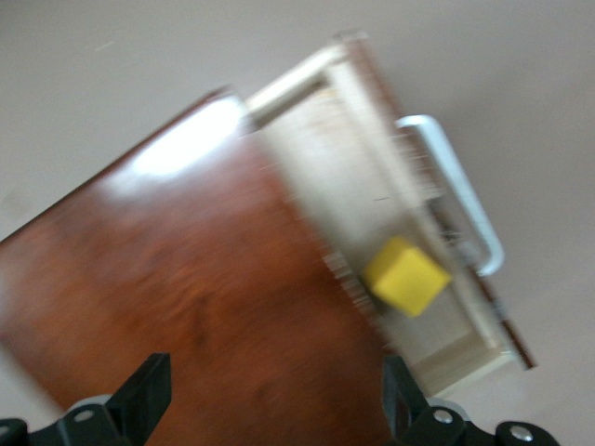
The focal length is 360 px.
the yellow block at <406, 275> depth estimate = 31.2 cm.
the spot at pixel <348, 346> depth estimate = 28.0 cm.
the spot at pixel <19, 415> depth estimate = 52.1 cm.
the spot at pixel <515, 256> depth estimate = 49.2 cm.
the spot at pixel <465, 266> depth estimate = 30.1 cm.
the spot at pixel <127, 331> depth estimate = 27.2 cm.
